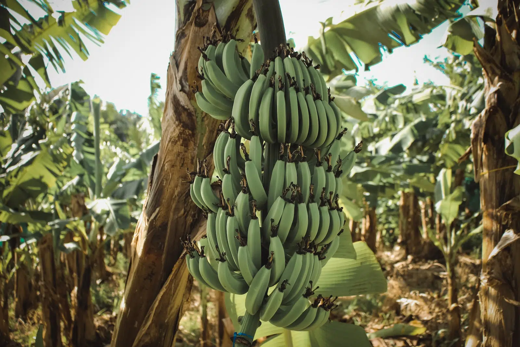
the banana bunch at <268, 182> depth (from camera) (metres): 1.09
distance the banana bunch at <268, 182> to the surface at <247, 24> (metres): 0.68
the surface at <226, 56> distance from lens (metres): 1.16
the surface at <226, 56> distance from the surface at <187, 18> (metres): 0.38
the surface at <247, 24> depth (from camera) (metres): 1.43
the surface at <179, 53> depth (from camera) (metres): 1.41
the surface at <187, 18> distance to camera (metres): 1.42
